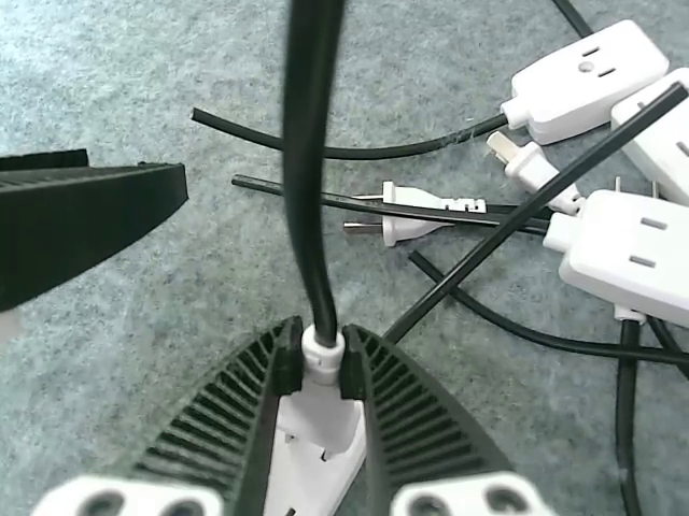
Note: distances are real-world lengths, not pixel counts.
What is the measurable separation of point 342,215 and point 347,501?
0.105 meters

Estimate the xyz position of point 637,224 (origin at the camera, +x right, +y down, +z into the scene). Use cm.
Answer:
(8.2, -1.0, 14.1)

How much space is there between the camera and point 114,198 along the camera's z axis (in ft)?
0.373

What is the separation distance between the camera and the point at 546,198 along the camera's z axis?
5.90 inches

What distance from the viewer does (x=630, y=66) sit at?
0.587 ft

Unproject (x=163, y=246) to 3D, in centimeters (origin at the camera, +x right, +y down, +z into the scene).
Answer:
(-8.2, -0.5, 20.7)

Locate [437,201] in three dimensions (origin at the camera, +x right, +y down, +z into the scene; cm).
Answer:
(3.1, -2.2, 18.3)

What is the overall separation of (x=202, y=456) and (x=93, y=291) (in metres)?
0.147

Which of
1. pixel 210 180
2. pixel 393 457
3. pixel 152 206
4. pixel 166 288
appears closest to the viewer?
pixel 393 457

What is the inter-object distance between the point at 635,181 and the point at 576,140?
0.091 ft

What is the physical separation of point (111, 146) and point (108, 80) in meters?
0.048

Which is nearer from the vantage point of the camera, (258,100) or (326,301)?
(326,301)

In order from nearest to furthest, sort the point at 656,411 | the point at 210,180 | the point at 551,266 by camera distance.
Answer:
the point at 656,411 < the point at 551,266 < the point at 210,180

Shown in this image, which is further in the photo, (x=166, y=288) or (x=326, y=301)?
(x=166, y=288)

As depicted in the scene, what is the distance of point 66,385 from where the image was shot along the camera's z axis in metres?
0.186

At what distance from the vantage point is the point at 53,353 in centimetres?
19.3

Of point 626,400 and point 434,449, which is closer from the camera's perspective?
point 434,449

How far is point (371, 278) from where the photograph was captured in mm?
185

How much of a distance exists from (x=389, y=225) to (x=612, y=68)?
0.332 feet

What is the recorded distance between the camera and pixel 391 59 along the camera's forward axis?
234 millimetres

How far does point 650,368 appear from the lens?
0.513 feet

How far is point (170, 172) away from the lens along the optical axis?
0.440ft

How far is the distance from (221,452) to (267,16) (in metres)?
0.242
